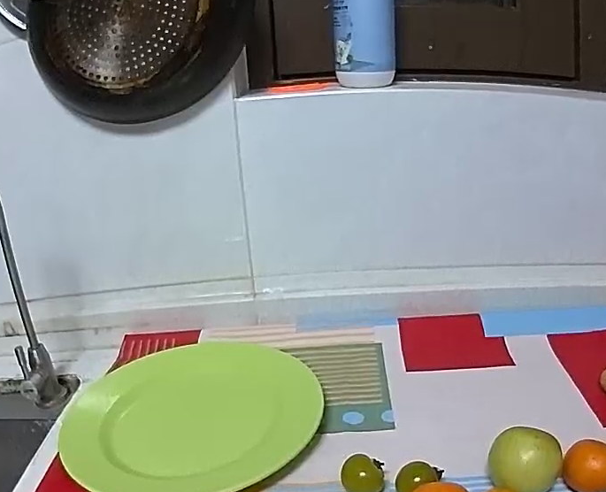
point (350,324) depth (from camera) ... 55.9 cm.
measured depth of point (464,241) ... 55.5 cm.
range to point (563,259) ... 55.5 cm.
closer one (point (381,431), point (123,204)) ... Point (381,431).
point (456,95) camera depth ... 50.9 cm.
